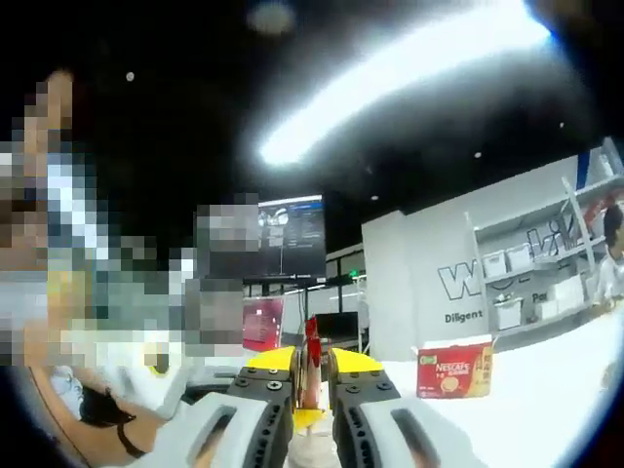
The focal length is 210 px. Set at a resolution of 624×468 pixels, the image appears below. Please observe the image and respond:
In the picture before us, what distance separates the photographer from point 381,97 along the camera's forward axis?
1411 millimetres

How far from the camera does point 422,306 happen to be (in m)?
2.503

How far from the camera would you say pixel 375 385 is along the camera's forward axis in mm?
66

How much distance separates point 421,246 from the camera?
2.705 m

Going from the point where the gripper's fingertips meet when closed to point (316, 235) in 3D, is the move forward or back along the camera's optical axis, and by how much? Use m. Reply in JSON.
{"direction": "forward", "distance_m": 0.645}

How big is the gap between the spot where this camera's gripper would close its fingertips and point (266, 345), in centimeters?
65.2

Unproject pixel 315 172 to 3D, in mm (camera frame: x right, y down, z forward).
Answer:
(21, -985, 2370)

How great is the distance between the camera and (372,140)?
1902mm

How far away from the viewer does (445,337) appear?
7.044 feet

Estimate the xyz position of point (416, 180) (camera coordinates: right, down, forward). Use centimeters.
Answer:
(137.3, -96.4, 238.0)

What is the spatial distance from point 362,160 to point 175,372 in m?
2.457

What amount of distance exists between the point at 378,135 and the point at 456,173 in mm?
1261

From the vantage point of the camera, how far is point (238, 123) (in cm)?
167.0

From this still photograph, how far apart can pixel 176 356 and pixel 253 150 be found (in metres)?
2.320

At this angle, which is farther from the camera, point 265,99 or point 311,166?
point 311,166

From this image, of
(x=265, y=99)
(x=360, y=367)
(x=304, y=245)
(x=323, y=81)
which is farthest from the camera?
(x=265, y=99)

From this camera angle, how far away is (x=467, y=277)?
83.18 inches

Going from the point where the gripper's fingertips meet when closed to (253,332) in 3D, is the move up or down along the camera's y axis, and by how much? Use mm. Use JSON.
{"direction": "down", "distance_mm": 262}

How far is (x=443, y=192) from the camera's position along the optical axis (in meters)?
2.498

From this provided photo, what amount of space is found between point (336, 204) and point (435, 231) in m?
1.511

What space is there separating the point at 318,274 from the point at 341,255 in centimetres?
363.7

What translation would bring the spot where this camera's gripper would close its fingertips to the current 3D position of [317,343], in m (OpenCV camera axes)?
(-0.009, -0.006, -0.023)

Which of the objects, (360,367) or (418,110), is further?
(418,110)

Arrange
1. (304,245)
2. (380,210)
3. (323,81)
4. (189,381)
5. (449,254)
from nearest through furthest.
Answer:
(189,381) < (304,245) < (323,81) < (449,254) < (380,210)

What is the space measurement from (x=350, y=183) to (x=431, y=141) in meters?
1.181

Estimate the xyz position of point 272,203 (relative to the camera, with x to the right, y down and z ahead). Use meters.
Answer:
(-0.175, -0.212, 0.847)
